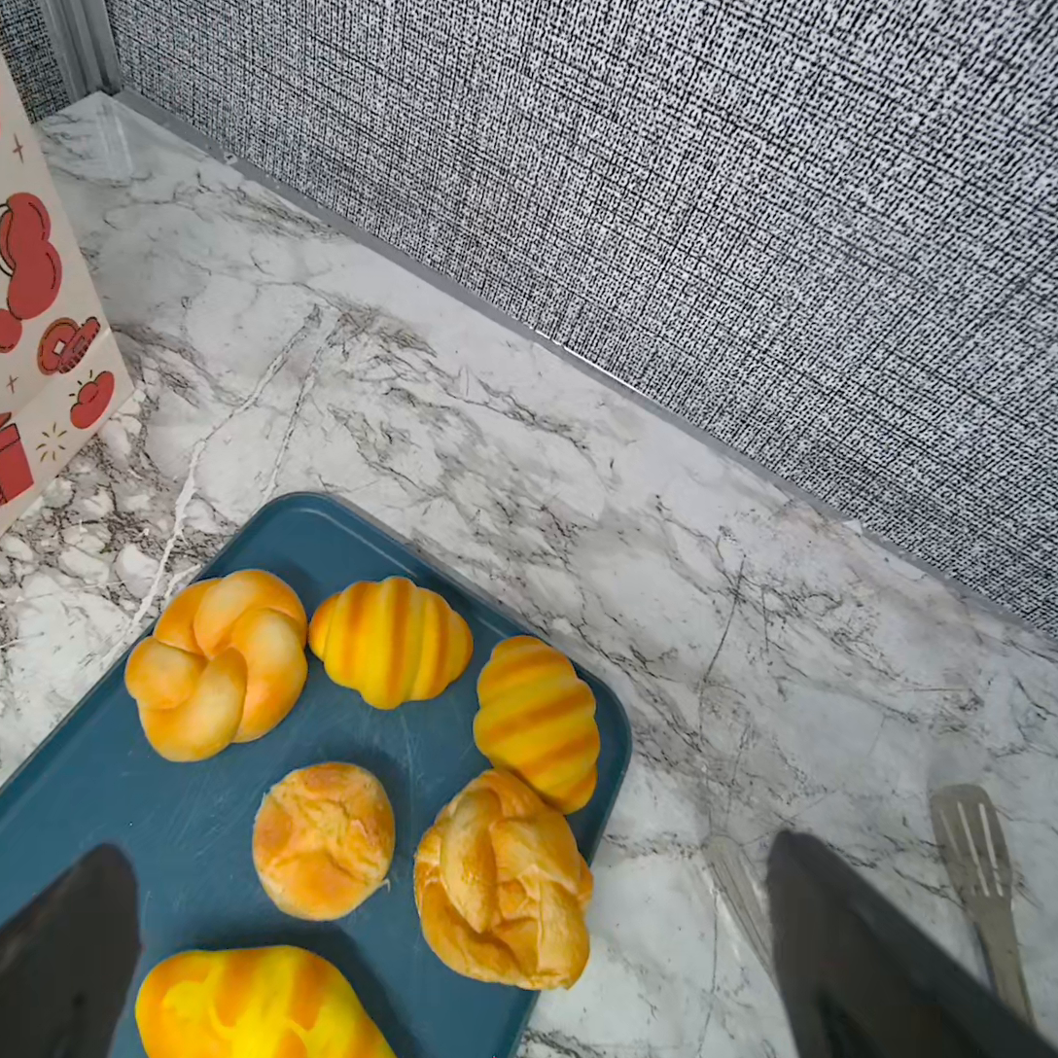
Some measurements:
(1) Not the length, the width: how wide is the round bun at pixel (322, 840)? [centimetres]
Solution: 6.7 centimetres
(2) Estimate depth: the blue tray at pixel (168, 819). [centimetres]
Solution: 33.4 centimetres
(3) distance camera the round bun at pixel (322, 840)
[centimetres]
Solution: 30.6 centimetres
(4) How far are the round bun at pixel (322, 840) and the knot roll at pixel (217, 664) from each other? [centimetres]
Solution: 10.1 centimetres
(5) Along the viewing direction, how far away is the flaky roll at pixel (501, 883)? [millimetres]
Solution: 306 millimetres
